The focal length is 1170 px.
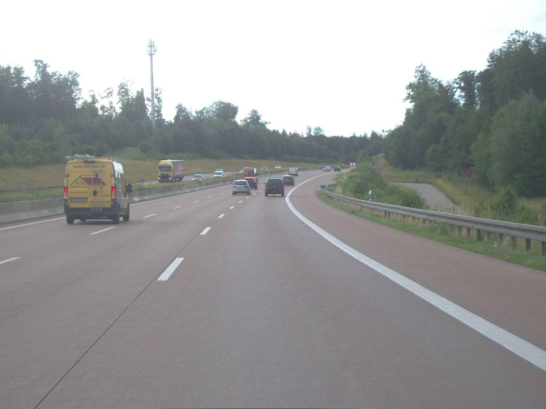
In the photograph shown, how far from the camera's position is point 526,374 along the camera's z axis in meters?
9.69

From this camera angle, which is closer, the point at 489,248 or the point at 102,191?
the point at 489,248

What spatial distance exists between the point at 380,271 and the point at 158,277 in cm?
424

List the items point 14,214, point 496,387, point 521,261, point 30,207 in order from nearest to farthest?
point 496,387 → point 521,261 → point 14,214 → point 30,207

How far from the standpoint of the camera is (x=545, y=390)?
29.0 feet

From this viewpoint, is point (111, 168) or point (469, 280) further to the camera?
point (111, 168)

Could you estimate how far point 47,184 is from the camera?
62927mm

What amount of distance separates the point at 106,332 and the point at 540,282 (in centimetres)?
900

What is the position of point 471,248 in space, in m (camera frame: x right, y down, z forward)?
(4.92, 1.07, 29.02)

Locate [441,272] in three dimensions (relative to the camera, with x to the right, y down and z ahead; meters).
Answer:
(3.02, 1.21, 21.06)

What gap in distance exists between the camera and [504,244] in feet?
91.9

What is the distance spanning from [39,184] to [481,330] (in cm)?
4719

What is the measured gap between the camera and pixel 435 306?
15.0 metres

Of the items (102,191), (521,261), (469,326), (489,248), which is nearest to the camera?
(469,326)

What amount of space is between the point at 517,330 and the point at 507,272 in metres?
8.64

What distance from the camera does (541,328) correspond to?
1283 centimetres

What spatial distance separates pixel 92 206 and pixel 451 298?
28.2m

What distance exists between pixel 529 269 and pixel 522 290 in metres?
4.79

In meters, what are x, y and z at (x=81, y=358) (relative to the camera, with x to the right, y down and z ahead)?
(-1.71, 1.36, 10.38)

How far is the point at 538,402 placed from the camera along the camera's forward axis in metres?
8.41

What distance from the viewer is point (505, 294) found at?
16.8 meters

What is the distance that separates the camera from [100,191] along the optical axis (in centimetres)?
4280
